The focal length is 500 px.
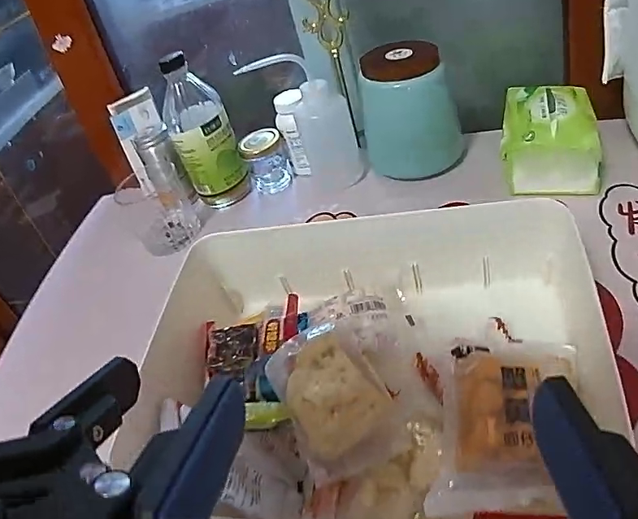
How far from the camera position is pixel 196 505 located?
0.084m

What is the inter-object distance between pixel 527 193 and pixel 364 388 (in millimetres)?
302

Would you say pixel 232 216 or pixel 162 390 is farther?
pixel 232 216

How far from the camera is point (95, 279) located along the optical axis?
60.3 centimetres

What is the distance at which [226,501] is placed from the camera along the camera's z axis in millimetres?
286

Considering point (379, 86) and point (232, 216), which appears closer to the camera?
point (379, 86)

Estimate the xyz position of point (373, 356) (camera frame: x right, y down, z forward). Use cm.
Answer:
(4.0, 7.2, 36.3)

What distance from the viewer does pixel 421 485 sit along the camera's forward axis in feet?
0.948

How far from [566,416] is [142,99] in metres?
0.671

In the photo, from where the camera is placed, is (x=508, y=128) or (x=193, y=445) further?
(x=508, y=128)

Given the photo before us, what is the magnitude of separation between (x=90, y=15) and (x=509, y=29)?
549 millimetres

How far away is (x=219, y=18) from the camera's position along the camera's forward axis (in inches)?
22.35

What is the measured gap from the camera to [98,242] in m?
0.663

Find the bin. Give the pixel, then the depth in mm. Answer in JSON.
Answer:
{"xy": [440, 250], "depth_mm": 398}

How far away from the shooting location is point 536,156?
1.490 feet

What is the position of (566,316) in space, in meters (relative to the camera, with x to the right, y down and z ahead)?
(0.189, 0.045, 0.347)

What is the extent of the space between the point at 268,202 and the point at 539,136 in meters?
0.326

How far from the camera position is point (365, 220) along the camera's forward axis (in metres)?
0.391
